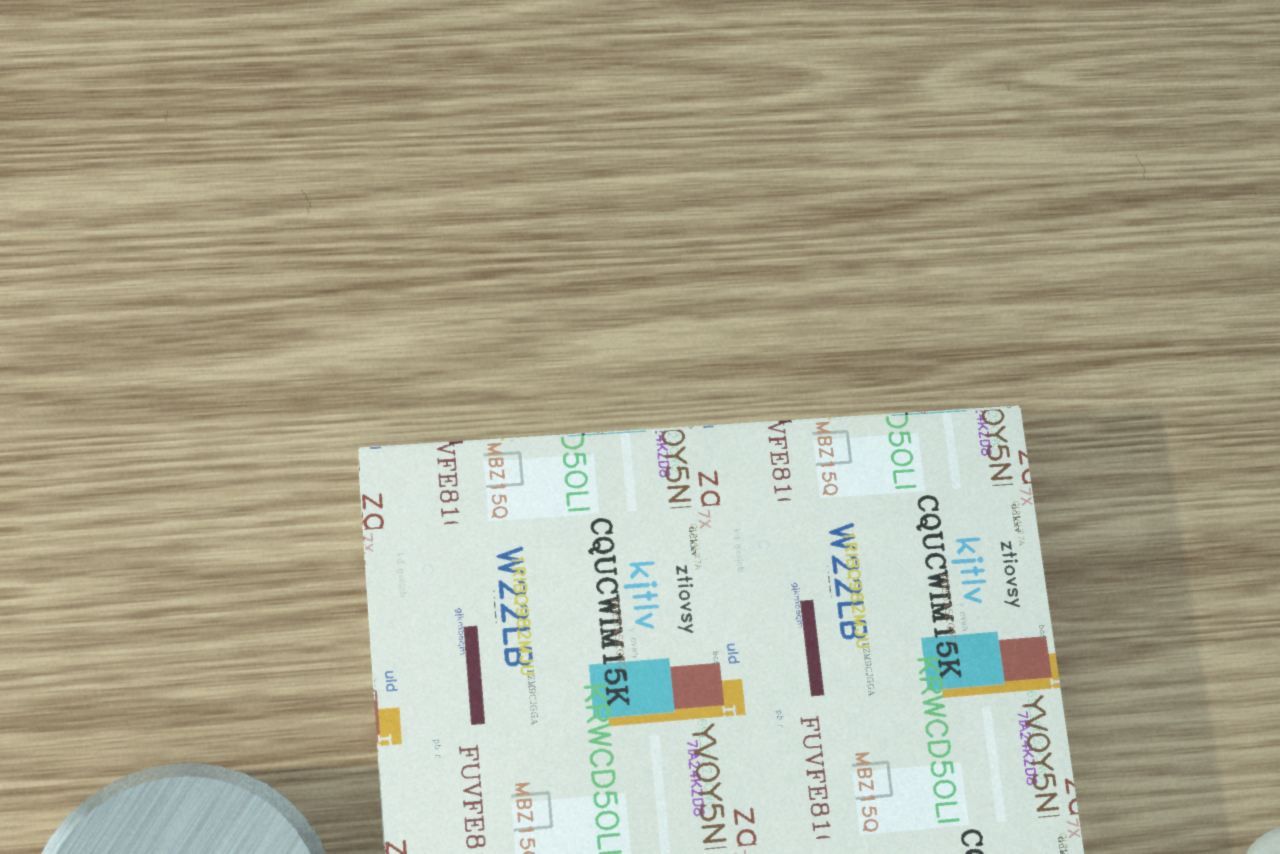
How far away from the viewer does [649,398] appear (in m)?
0.65

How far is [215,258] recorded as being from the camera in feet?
2.10

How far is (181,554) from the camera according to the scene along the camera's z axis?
24.30 inches

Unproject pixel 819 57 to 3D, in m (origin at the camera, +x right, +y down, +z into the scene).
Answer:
(0.060, -0.123, 0.684)

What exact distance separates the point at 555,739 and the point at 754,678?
0.202 feet

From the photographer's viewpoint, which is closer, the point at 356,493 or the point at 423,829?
the point at 423,829

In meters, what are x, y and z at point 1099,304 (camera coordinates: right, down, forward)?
(0.151, -0.040, 0.676)

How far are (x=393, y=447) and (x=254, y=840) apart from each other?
121mm

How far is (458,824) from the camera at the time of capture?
58.4 cm

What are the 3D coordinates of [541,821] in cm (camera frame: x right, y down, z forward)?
(-2.8, 11.3, 58.7)

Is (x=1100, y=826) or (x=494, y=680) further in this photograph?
(x=1100, y=826)

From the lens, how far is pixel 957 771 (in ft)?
1.99

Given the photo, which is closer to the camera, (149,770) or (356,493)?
(149,770)

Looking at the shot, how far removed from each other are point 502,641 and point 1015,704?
154mm

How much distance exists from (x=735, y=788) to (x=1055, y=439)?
0.527 feet

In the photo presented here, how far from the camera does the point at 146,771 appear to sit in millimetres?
570

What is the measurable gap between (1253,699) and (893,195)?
19.8 centimetres

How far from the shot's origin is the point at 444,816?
58.4 centimetres

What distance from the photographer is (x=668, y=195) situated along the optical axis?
26.19 inches

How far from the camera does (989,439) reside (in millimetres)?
633

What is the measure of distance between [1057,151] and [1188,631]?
16.4cm
